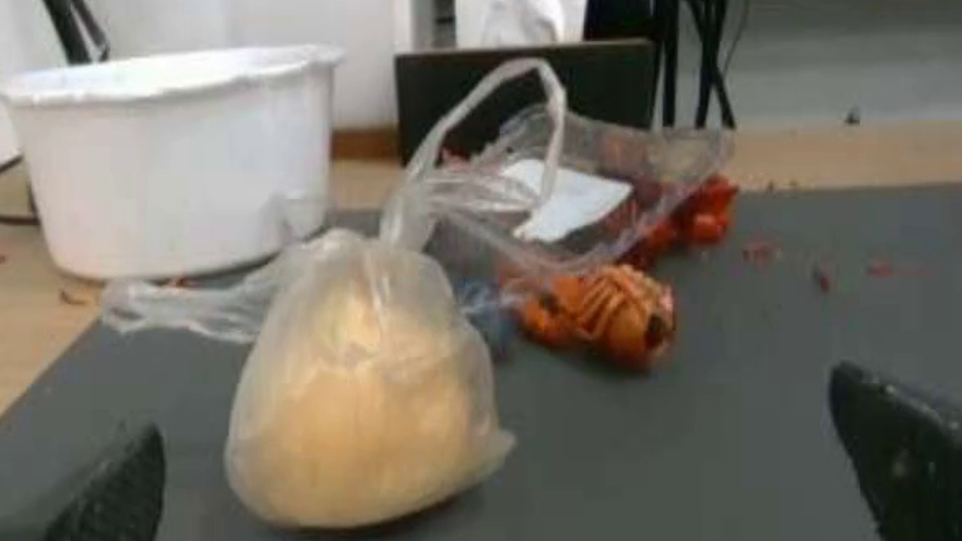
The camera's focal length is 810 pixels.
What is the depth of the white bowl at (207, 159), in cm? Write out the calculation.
Real size ≈ 18.3 cm
Edge pixels: (31, 182), (328, 145)
Apparent size = sqrt((328 - 31)^2 + (182 - 145)^2) = 299 px
Depth = focal length * real size / apparent size = 810 * 18.3 / 299 = 49.6 cm
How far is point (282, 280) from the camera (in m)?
0.277
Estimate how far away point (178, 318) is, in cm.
28.3
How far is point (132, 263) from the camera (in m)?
0.489
